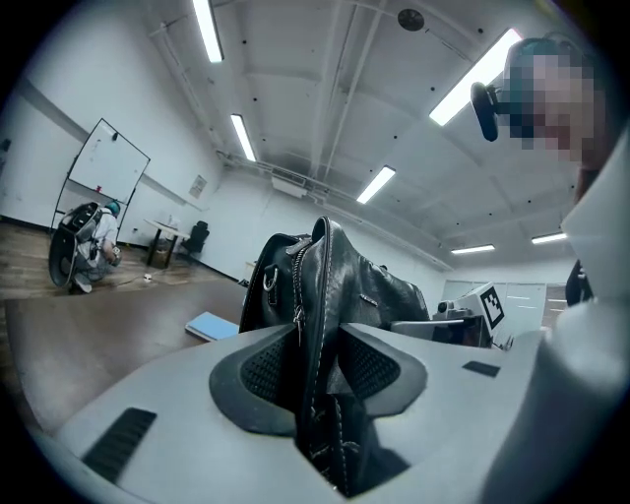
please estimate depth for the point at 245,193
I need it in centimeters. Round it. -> 411 centimeters
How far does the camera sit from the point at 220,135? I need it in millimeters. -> 2725 millimeters
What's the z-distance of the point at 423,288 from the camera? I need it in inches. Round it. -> 177 inches
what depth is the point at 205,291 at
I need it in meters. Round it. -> 0.68 meters
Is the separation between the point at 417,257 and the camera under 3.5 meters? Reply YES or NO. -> NO
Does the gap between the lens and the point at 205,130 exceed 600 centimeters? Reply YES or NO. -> NO
